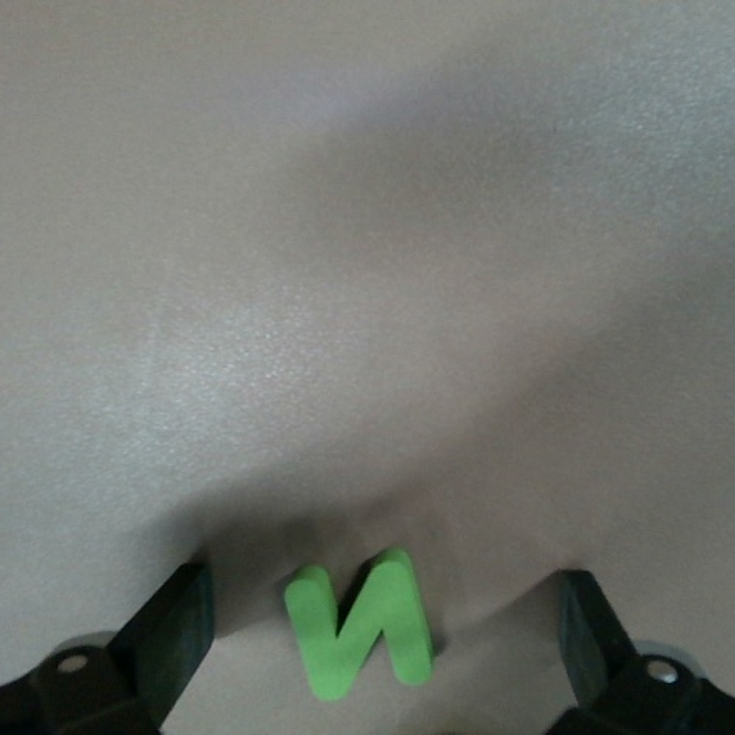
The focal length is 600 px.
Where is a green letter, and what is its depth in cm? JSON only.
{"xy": [386, 605], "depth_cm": 13.8}
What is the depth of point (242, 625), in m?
0.148
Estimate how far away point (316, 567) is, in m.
0.144
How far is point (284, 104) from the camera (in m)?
0.129
